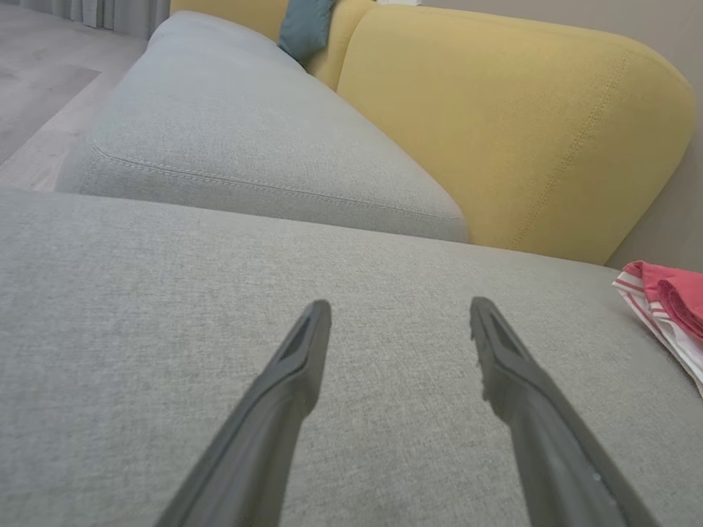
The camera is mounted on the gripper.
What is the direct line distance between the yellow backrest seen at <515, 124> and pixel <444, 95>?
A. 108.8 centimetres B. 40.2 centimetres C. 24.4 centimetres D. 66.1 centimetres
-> C
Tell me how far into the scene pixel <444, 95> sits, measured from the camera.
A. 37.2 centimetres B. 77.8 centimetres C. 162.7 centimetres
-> B
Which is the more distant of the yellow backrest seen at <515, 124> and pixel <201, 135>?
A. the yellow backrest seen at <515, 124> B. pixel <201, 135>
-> A
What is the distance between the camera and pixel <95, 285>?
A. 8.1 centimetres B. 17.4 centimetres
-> B
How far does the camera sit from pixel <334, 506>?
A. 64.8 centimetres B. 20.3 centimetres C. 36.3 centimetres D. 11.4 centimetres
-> D
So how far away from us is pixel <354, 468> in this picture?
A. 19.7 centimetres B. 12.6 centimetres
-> B
